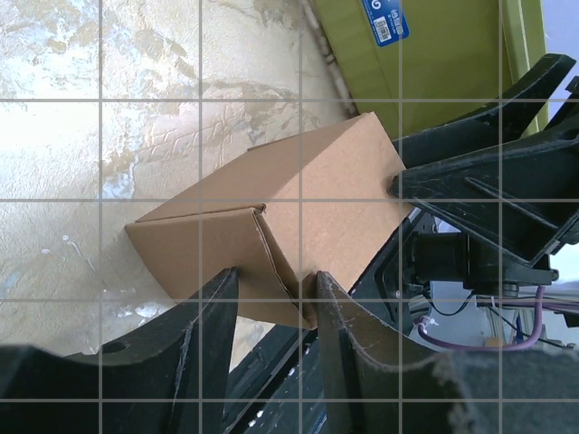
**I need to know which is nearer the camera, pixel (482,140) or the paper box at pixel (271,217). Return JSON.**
{"answer": "paper box at pixel (271,217)"}

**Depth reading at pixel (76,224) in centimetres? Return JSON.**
{"answer_cm": 17.1}

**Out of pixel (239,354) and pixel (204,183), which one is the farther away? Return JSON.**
{"answer": "pixel (239,354)"}

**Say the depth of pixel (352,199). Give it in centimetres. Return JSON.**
{"answer_cm": 17.0}

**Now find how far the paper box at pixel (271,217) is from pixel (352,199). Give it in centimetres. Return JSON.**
{"answer_cm": 5.3}

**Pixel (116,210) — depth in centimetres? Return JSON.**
{"answer_cm": 18.7}

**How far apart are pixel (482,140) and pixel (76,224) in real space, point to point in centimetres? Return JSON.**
{"answer_cm": 24.0}

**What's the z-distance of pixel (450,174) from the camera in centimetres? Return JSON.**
{"answer_cm": 17.7}

